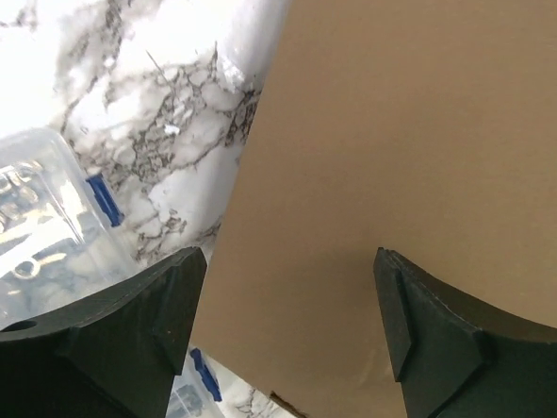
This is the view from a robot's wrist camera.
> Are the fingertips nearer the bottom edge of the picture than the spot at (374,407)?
no
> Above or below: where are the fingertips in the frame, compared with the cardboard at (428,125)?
below
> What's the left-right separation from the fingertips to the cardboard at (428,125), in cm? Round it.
right by 6
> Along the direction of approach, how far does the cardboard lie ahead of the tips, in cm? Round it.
5
